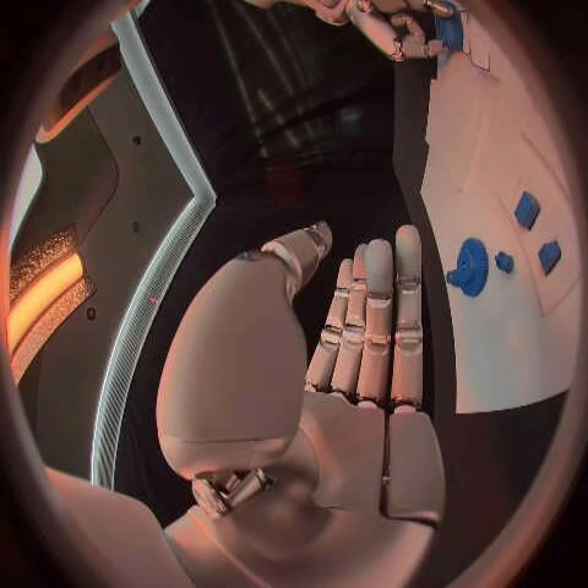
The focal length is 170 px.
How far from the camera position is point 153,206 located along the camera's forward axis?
3.573ft

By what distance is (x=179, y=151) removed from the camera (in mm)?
1182

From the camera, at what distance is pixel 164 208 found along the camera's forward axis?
46.46 inches

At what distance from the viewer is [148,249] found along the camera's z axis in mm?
1103

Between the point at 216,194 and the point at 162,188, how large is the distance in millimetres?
579

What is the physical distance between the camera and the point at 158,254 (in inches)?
45.95

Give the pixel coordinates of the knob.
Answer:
(469, 265)

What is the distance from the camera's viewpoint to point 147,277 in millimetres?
1096

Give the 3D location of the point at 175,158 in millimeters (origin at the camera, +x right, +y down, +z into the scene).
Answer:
(-1193, -1073, 1169)

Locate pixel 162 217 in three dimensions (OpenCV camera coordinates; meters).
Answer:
(-1.240, -0.567, 1.172)

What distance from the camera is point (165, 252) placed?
121.4 centimetres

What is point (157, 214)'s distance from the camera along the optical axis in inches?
44.56
